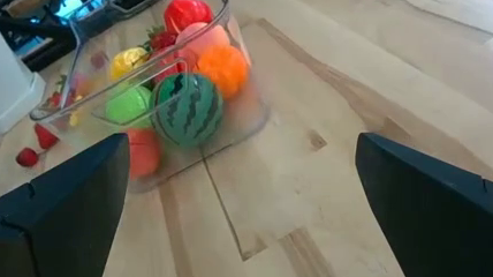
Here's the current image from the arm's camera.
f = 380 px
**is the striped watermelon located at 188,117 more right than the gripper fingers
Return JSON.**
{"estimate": false}

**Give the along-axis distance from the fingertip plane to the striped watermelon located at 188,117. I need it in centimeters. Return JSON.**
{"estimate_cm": 16.4}

